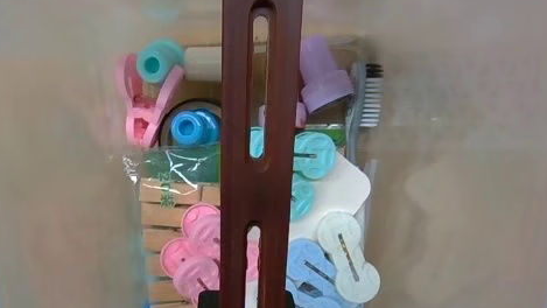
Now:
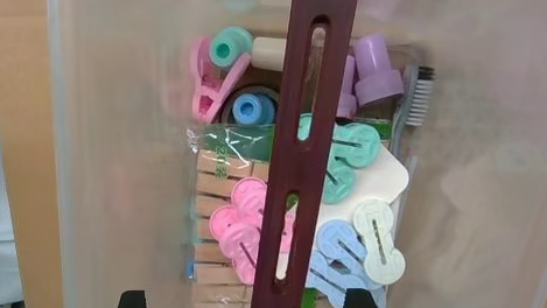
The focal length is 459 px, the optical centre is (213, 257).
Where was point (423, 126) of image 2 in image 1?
[379, 127]
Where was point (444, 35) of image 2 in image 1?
[393, 24]
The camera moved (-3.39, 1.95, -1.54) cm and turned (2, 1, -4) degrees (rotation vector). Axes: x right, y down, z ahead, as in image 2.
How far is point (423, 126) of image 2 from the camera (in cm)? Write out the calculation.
Match in image 1: (379, 127)
Lens distortion: small
Corrected for the turn = (379, 127) rotated by (-2, -1, 4) degrees = (377, 156)
Parallax in x = 377 − 423 = -46 px
Pixels from centre = 377 − 213 = 164 px
Depth = (focal length × move right − pixels from centre × move ahead) ÷ parallax = (459 × (-3.39) − 164 × (-1.54)) ÷ (-46) = (-1556.01 − (-252.56)) ÷ (-46) = -1303.45 ÷ (-46) = 28.3 cm
